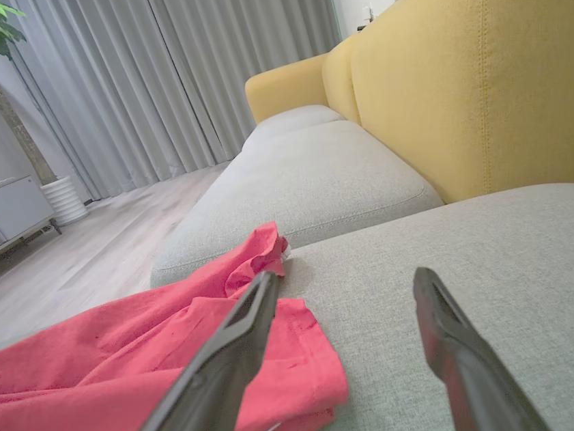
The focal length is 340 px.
the spot at (133,247) camera distance: 6.4 feet
the yellow backrest @ (498,82) z-depth: 1.5 feet
sensor-to-spot at (17,180) distance: 8.6 feet
real distance the yellow backrest @ (498,82) to the spot at (12,226): 9.6 feet
depth of the spot at (59,7): 10.9 feet
camera range to the spot at (370,421): 0.6 feet
